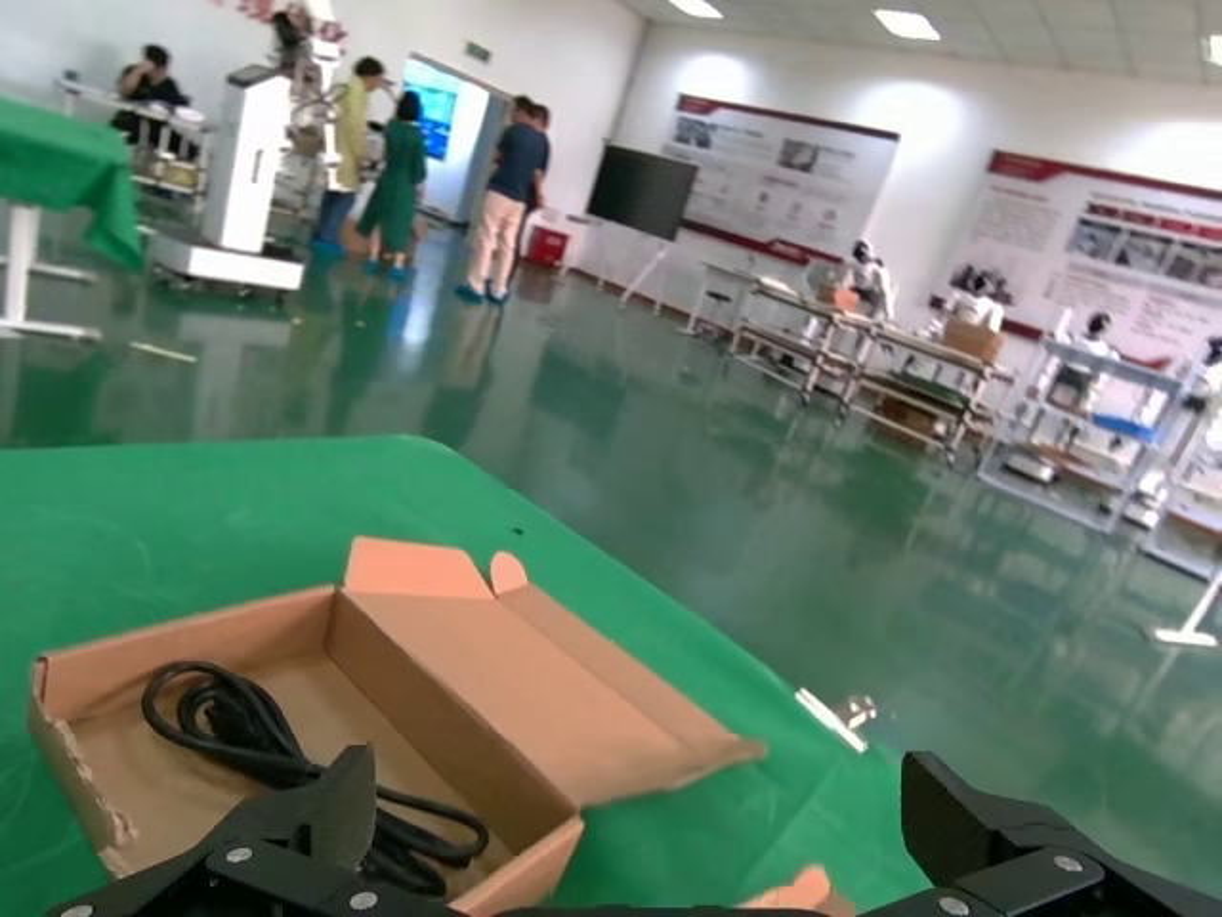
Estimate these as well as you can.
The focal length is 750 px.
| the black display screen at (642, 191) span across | 605 mm |
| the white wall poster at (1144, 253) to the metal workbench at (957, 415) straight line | 1516 mm |
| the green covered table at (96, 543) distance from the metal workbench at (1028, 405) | 4857 mm |
